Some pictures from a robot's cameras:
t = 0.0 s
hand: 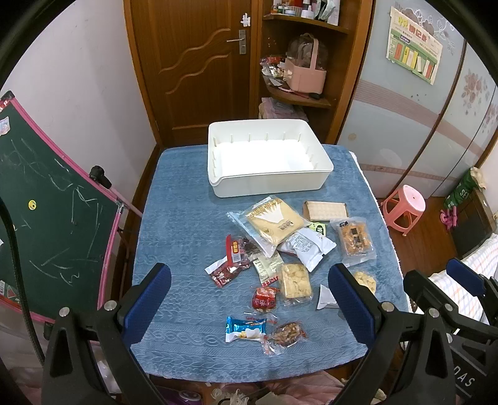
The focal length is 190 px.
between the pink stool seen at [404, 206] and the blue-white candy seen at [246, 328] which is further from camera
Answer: Of the pink stool seen at [404, 206] and the blue-white candy seen at [246, 328], the more distant from the viewpoint is the pink stool.
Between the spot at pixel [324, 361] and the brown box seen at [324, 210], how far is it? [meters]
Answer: As the crow flies, the brown box seen at [324, 210] to the spot at pixel [324, 361] is 0.386 metres.
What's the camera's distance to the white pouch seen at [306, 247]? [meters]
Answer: Along the camera's viewing axis, the white pouch seen at [306, 247] is 0.392 metres out.
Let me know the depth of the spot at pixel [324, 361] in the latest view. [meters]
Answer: The distance from the camera to the spot at pixel [324, 361] in the latest view comes out to 0.302 metres.
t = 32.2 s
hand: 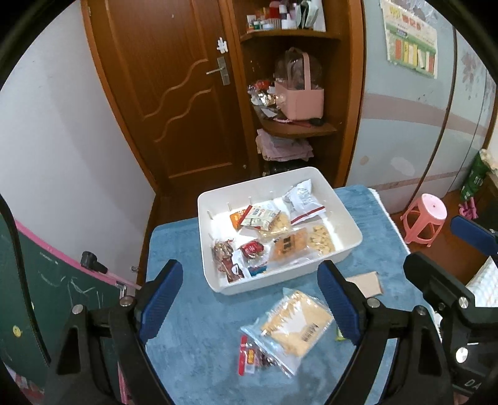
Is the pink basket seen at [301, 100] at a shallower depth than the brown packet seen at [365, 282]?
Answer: No.
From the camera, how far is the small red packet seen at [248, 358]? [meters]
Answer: The camera is separated from the small red packet seen at [248, 358] by 0.274 metres.
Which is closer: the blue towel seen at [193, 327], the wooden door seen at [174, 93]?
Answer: Of the blue towel seen at [193, 327] and the wooden door seen at [174, 93], the lower depth value goes to the blue towel.
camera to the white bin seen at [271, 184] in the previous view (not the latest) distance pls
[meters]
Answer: Relative to the camera, the white bin seen at [271, 184] in the previous view (not the latest) sits at a depth of 0.481 metres.
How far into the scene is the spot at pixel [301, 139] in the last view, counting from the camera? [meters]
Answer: The spot at pixel [301, 139] in the last view is at a depth of 1.034 metres.
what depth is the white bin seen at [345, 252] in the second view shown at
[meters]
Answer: The white bin seen at [345, 252] in the second view shown is at a depth of 0.336 metres.
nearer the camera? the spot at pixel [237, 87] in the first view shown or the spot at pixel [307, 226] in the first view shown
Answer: Looking at the spot at pixel [237, 87] in the first view shown and the spot at pixel [307, 226] in the first view shown, what sits nearer the lens is the spot at pixel [307, 226] in the first view shown.
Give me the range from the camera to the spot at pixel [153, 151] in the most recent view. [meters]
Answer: Measured from the camera, the spot at pixel [153, 151] in the most recent view is 1.263 metres away.
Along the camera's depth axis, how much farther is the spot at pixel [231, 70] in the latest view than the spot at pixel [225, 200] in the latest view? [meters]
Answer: Subtracting the depth of the spot at pixel [225, 200] in the latest view from that of the spot at pixel [231, 70] in the latest view gives 0.425 metres.
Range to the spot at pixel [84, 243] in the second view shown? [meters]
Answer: The depth of the spot at pixel [84, 243] in the second view shown is 0.670 metres.
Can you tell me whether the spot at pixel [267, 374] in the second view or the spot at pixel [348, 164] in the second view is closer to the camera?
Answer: Between the spot at pixel [267, 374] in the second view and the spot at pixel [348, 164] in the second view, the one closer to the camera is the spot at pixel [267, 374] in the second view.
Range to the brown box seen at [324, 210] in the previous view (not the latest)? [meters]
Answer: The brown box seen at [324, 210] in the previous view (not the latest) sits 0.490 metres from the camera.
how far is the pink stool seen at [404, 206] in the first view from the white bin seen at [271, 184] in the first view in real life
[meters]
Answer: Taking depth into account, the white bin seen at [271, 184] in the first view and the pink stool seen at [404, 206] in the first view are 1.199 metres apart.
